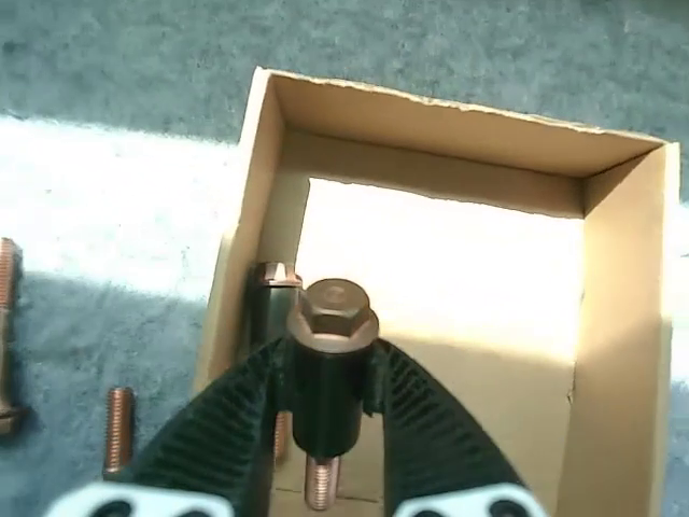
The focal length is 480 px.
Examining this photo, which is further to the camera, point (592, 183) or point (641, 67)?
point (641, 67)

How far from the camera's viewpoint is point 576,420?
0.663ft

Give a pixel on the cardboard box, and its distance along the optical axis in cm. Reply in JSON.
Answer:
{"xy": [619, 324], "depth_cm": 18.4}

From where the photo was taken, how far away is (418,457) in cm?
8.5

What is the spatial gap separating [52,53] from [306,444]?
198mm

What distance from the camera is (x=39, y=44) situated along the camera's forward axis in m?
0.21

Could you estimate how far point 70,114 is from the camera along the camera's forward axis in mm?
204

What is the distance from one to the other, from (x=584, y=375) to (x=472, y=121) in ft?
0.38

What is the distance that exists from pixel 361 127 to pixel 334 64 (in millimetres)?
43

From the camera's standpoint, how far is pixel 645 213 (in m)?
0.18

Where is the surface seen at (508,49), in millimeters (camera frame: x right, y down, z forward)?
(71, -98, 228)

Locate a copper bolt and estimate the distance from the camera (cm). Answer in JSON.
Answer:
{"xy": [335, 315], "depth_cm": 10.8}

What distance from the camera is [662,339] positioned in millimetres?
162

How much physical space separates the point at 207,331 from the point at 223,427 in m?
0.06

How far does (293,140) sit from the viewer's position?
8.27 inches

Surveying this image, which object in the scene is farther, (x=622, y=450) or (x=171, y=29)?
(x=171, y=29)

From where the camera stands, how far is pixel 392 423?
9.4 cm

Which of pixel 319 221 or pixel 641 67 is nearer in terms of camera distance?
pixel 319 221

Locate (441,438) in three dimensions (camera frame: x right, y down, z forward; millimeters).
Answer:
(16, 33, 89)
